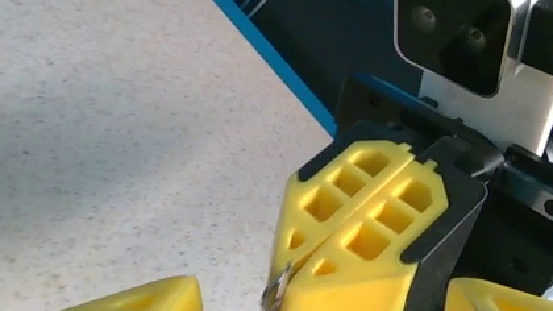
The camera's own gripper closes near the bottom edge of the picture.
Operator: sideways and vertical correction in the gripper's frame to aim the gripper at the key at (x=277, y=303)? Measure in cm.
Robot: Left by 1.2 centimetres, down by 3.6 centimetres.
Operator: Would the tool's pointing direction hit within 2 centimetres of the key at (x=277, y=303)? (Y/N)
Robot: N.
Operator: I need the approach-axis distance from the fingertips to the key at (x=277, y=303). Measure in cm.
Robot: Approximately 3.3 centimetres.
